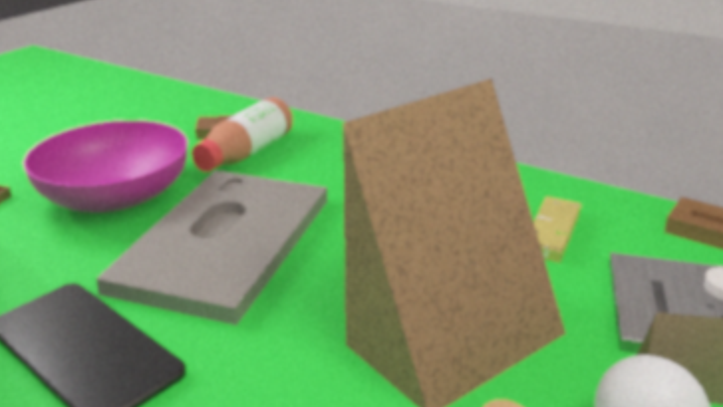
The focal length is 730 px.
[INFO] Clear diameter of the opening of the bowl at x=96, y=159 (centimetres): 14.2
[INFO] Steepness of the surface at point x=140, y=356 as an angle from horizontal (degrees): 0
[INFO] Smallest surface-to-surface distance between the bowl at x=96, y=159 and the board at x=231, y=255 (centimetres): 1.8
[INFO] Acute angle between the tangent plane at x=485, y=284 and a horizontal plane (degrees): 63
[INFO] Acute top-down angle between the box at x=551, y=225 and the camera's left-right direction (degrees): 65
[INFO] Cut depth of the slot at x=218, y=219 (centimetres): 1.2
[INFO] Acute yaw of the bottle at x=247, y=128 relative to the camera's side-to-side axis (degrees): 61
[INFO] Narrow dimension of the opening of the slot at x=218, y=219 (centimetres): 3.4
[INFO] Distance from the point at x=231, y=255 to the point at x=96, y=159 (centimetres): 23.7
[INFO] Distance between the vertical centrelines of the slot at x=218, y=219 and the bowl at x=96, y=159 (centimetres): 13.3
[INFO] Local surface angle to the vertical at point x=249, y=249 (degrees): 90
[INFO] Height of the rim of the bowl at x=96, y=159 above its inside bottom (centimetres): 4.6
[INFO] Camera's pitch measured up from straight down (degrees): 61
